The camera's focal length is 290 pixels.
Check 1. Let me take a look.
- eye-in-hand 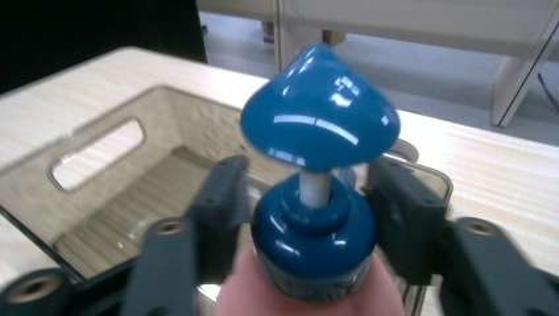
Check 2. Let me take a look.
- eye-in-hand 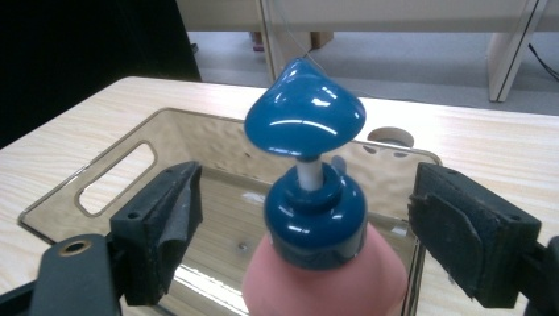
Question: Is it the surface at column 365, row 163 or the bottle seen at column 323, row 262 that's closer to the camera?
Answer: bottle seen at column 323, row 262

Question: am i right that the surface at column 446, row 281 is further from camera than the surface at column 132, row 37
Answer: No.

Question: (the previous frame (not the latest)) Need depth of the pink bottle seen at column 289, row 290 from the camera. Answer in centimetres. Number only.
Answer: 7.1

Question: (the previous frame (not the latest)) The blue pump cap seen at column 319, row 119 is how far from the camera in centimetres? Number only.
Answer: 5.1

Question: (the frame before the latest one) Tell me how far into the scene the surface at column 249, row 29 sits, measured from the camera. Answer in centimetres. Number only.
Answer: 269.6

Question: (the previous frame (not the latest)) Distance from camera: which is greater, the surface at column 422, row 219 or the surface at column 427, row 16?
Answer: surface at column 427, row 16

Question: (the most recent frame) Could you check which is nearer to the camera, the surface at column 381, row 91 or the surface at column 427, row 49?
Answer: surface at column 381, row 91

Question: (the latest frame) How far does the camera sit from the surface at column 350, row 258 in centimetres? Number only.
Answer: 10.3

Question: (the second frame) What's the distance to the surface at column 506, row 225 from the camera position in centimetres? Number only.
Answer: 6.2

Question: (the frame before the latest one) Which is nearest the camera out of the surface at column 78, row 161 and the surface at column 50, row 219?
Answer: surface at column 50, row 219

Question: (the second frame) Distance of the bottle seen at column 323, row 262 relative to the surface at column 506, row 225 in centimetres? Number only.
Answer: 5.4

